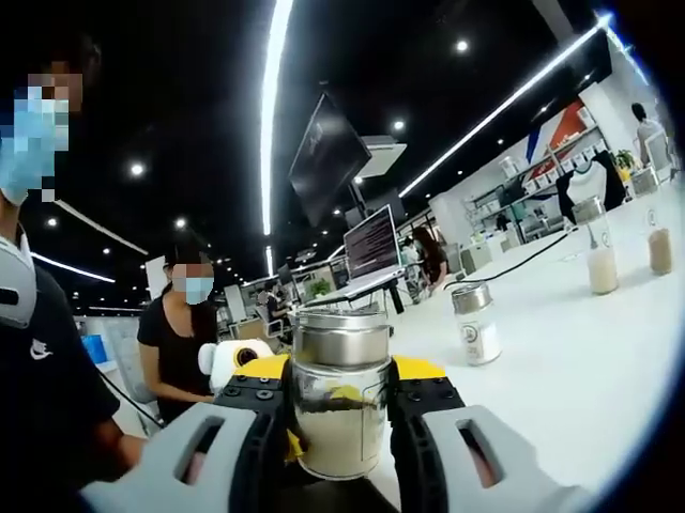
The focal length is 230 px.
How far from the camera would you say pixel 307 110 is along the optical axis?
7.915 feet

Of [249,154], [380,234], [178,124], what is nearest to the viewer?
[380,234]

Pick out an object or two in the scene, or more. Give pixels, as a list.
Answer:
- mask [199,290]

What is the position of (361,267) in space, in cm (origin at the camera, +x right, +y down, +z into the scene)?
(8.9, 4.9, 95.7)

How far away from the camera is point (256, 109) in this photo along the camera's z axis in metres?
2.062

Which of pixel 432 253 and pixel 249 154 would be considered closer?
pixel 432 253

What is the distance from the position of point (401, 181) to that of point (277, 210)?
115.63 inches

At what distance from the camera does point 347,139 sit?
2.300 ft

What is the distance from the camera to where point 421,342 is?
1.146ft

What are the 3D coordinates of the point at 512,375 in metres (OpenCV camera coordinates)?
(0.161, 0.112, 0.143)

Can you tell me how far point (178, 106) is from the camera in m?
1.495

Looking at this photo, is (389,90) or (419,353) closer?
(419,353)

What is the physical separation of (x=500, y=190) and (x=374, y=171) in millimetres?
2241

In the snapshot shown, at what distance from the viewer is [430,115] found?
2978 mm

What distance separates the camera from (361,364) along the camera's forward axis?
0.267 ft

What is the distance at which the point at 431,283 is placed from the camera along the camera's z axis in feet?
7.377

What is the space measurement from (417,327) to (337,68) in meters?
2.644

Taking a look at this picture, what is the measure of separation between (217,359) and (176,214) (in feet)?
14.183
